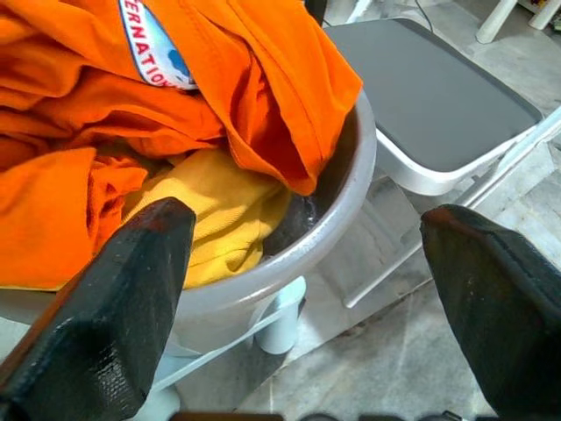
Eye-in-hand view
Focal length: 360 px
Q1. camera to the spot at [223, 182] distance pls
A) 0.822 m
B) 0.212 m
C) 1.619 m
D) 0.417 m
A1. B)

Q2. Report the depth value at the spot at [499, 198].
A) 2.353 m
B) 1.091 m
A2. B)

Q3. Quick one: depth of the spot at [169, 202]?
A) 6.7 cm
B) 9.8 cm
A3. B)

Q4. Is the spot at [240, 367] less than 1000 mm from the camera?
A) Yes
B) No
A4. A)

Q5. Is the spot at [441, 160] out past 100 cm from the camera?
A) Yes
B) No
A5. B)

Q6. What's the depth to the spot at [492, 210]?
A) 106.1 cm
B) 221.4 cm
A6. A)

